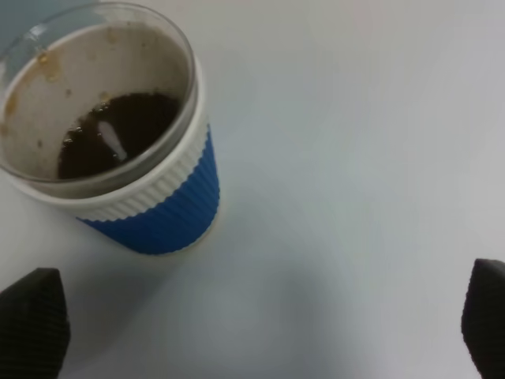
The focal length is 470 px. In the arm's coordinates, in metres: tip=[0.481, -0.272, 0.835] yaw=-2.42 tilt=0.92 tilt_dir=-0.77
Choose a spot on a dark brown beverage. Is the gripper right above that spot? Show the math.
Dark brown beverage: at (118, 130)
Where the gripper would land: (287, 378)
Offset right in the picture ≈ -0.066 m
Offset up in the picture ≈ 0.093 m
Picture right, in the arm's axes = (cos(yaw), sin(yaw)) = (cos(-2.42), sin(-2.42)) = (-0.751, -0.661)
Picture up, in the arm's axes = (-sin(yaw), cos(yaw)) = (0.661, -0.751)
Move = offset right × picture right + offset up × picture up = -0.066 × (-0.751, -0.661) + 0.093 × (0.661, -0.751) = (0.111, -0.026) m
New position = tip + move = (0.481, -0.272) + (0.111, -0.026) = (0.592, -0.298) m
Length of the move = √(0.111² + (-0.026)²) = 0.114 m
Lined up (within 0.02 m)? 0.114 ≥ 0.02, so no
